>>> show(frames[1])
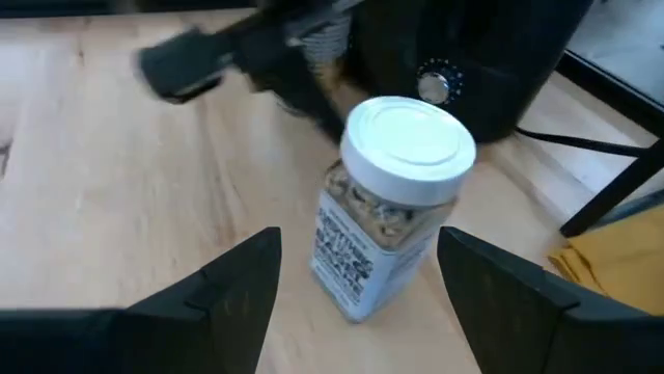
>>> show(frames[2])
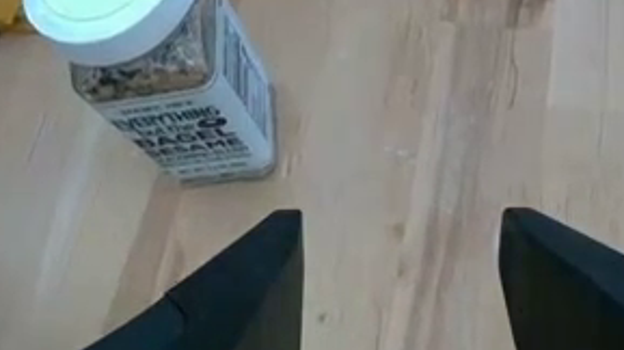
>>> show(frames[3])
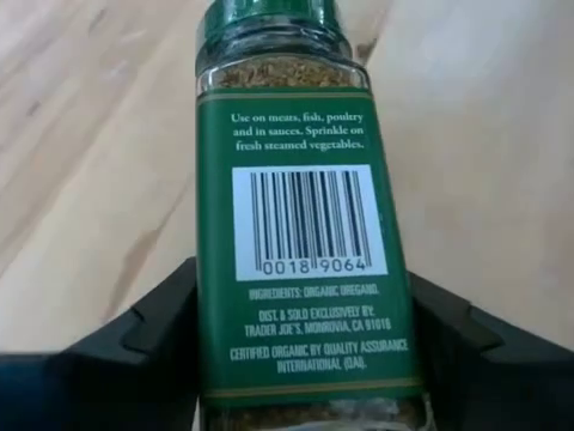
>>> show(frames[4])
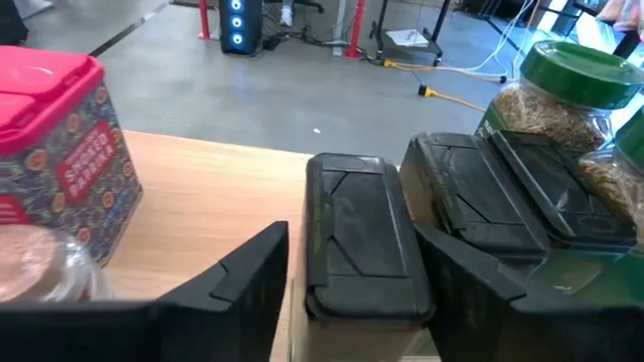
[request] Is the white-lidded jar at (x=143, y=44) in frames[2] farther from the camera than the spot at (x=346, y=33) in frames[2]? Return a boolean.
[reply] false
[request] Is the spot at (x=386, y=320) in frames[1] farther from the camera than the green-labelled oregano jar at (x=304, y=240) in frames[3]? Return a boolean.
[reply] true
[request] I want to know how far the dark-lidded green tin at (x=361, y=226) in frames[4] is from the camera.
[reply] 88 mm
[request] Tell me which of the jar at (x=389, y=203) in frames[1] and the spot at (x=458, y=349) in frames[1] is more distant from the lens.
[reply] the spot at (x=458, y=349) in frames[1]
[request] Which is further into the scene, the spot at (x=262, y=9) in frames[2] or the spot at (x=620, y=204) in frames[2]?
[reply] the spot at (x=262, y=9) in frames[2]
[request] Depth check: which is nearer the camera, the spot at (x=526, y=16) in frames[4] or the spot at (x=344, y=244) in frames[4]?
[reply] the spot at (x=344, y=244) in frames[4]
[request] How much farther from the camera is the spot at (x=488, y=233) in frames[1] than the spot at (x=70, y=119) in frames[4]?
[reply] 101 mm
